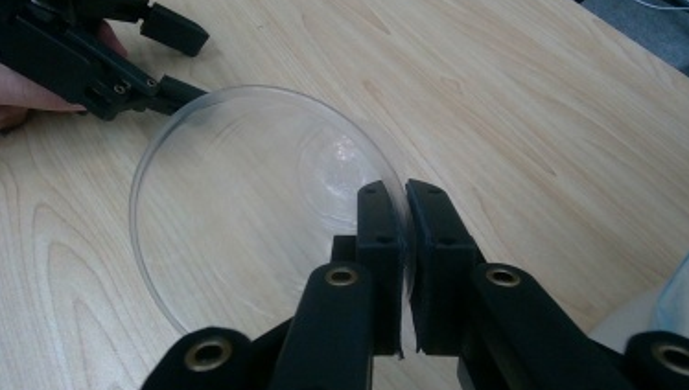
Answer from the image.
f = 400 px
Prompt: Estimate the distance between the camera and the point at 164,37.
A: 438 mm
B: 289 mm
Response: B

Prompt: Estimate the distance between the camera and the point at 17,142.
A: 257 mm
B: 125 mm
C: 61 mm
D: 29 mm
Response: A

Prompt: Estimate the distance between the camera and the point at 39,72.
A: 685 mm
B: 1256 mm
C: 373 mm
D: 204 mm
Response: D

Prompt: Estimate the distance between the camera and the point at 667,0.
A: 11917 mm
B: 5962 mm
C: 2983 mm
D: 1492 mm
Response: D

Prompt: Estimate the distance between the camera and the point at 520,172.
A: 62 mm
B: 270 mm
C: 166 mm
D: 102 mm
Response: B

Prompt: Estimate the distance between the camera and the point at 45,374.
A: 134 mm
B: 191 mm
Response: B

